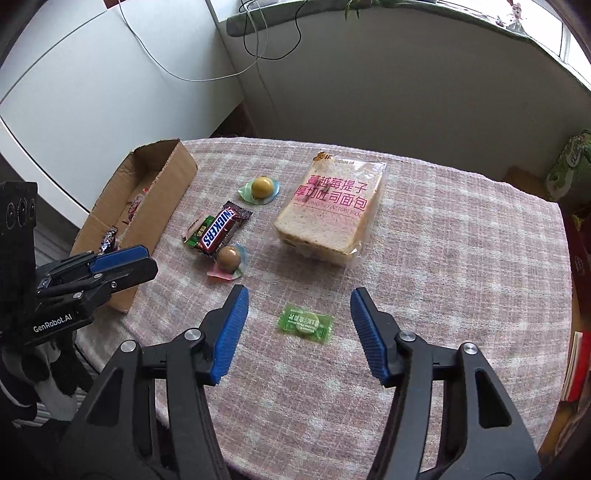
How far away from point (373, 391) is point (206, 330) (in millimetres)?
156

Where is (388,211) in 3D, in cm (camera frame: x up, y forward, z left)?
(2.5, 23.3, -10.0)

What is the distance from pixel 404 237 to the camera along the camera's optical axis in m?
0.215

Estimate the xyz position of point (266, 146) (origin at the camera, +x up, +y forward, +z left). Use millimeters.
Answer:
(132, 326, 47)

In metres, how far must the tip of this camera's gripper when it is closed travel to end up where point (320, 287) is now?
0.085

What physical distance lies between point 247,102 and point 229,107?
0.291ft

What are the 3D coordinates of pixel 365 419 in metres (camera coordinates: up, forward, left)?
(-0.157, 0.139, -0.059)

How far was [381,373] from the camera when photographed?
0.066 metres

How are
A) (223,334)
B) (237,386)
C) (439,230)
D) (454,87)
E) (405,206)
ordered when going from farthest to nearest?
1. (454,87)
2. (405,206)
3. (439,230)
4. (237,386)
5. (223,334)

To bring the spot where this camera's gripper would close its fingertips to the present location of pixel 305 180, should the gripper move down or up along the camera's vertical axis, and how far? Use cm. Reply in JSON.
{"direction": "up", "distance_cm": 9.2}

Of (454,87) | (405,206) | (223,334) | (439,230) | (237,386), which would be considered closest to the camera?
(223,334)

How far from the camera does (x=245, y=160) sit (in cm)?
32.1

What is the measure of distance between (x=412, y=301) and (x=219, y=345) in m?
0.175

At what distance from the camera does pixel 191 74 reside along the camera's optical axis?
465 mm

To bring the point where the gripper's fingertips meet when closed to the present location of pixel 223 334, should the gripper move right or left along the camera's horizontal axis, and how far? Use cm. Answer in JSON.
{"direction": "left", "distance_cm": 3.0}

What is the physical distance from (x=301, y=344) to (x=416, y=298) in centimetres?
11.3

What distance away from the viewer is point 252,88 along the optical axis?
0.644m

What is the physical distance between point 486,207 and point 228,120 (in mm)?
825

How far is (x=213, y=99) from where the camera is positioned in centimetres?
57.7

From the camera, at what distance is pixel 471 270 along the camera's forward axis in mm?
180

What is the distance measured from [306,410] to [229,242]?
196 millimetres

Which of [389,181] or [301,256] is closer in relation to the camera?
[301,256]

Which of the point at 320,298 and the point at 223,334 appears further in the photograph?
the point at 320,298

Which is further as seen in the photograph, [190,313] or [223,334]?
[190,313]

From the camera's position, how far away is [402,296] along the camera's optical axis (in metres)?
0.188

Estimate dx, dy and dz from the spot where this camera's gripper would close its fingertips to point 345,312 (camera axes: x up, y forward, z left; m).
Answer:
(-0.034, 0.065, -0.043)

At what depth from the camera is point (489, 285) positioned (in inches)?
6.50
